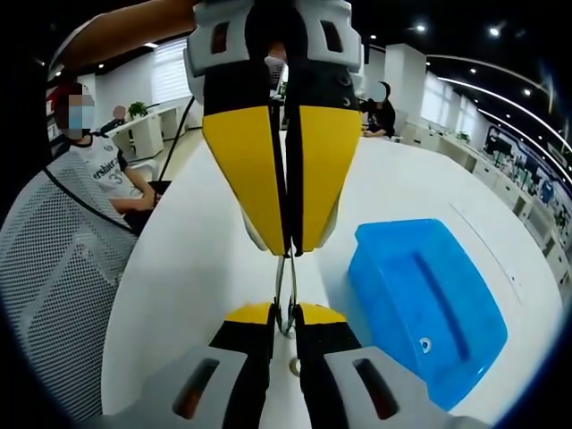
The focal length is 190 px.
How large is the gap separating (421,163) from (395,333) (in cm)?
62.0

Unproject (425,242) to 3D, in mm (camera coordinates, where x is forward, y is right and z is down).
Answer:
(178, 161, 29)

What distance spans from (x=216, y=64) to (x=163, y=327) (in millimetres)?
180

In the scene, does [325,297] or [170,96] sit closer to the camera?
[325,297]

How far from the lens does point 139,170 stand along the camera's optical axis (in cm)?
72.2

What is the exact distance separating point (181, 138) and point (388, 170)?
13.414ft

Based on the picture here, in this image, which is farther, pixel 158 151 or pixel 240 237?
pixel 158 151

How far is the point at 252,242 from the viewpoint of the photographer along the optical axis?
202mm

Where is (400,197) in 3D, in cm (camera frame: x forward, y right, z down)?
(30.4, 20.8, -3.8)

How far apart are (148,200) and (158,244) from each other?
54.7 centimetres

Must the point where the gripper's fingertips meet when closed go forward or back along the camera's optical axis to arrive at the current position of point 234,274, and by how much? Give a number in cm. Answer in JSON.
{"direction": "forward", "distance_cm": 4.2}

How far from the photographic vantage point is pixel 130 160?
2433 mm

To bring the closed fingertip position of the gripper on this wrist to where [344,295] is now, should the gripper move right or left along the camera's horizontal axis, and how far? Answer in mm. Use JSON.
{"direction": "right", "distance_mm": 47}

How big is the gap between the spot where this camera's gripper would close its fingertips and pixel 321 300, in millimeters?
38

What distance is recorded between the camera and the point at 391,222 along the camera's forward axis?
0.515 ft

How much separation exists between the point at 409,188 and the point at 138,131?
360.8cm

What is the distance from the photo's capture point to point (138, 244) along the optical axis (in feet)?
0.59

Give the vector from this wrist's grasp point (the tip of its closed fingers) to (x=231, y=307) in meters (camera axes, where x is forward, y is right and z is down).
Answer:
(0.016, -0.052, 0.014)

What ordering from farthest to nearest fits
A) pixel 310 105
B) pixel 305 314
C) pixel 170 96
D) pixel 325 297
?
pixel 170 96, pixel 325 297, pixel 305 314, pixel 310 105

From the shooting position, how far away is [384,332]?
0.343 ft

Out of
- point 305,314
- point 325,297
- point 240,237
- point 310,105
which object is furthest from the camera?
point 240,237

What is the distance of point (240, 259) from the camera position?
0.600ft

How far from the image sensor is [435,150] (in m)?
2.07

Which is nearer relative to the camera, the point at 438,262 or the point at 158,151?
the point at 438,262

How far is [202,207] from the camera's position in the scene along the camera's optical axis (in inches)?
9.67

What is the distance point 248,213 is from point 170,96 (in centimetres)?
481.0

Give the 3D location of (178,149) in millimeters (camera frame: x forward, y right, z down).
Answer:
(2693, -1879, -1167)
